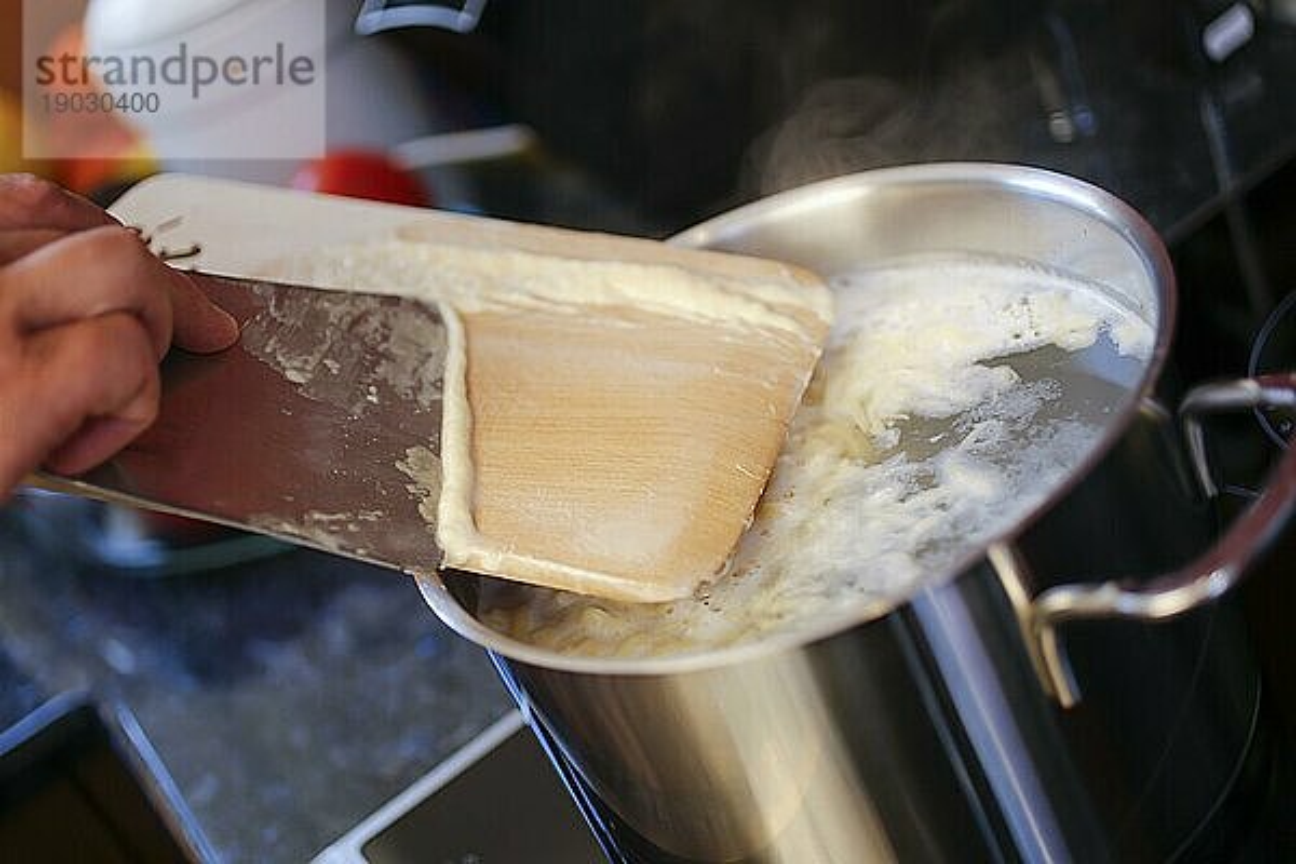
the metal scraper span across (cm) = 9.2
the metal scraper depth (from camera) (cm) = 85.3
